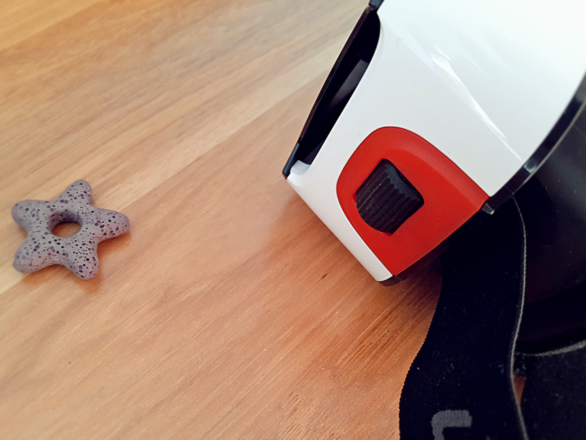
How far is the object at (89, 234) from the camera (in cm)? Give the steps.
Opposite edges: (14, 220), (129, 220)
Physical span ≈ 4.4 cm
Apparent span = 129 - 14 = 115 px
Focal length ≈ 520 px
Distance from the camera = focal length * physical span / apparent span = 520 * 4.4 / 115 = 19.9 cm
